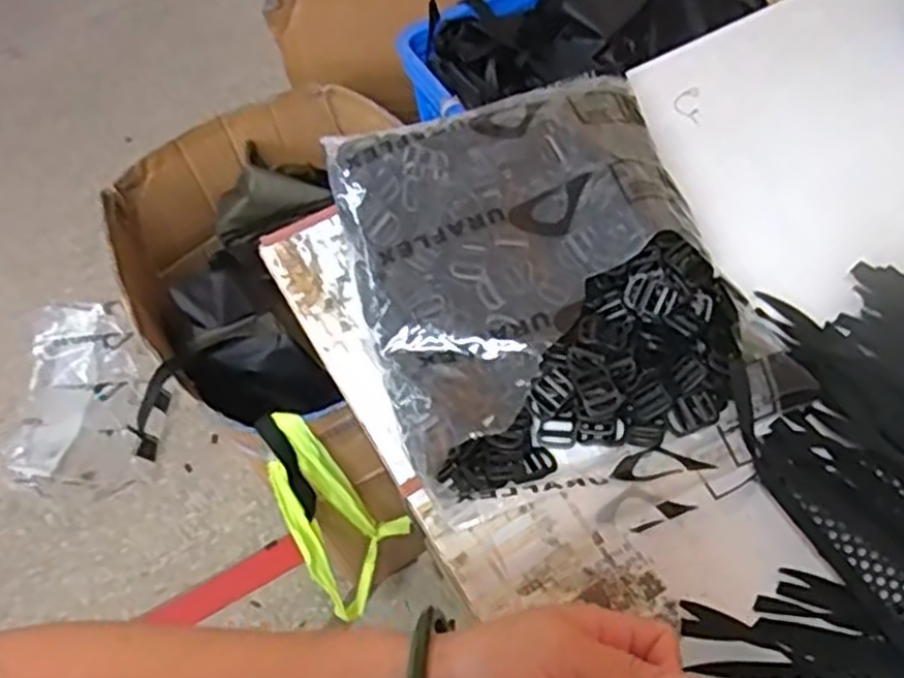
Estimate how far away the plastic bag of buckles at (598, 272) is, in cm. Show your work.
Endpoints: (413, 471), (805, 374)
True size ≈ 29.9 cm
Size in the image = √((805 − 413)² + (471 − 374)²) = 404 px
Focal length ≈ 780 px
Distance from the camera = focal length × true size ÷ size in the image = 780 × 29.9 ÷ 404 = 57.7 cm
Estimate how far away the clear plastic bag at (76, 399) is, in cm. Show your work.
Endpoints: (74, 303), (74, 491)
True size ≈ 34.2 cm
Size in the image = 491 − 303 = 188 px
Distance from the camera = focal length × true size ÷ size in the image = 780 × 34.2 ÷ 188 = 141.9 cm
